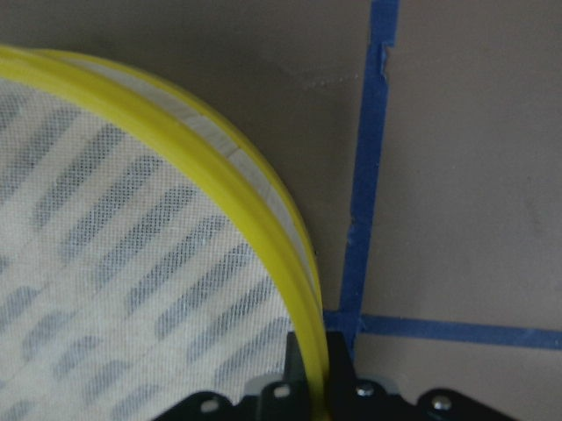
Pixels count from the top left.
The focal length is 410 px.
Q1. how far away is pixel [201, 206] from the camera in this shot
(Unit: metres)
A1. 0.146 metres.

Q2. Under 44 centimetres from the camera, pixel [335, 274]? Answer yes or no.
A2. Yes.

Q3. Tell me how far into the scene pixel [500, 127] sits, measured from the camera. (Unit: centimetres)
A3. 15.7 centimetres.

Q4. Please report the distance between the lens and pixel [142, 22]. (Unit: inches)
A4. 6.1 inches.

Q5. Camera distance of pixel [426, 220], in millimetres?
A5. 169 millimetres.

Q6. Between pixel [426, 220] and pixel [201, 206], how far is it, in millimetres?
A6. 92 millimetres.

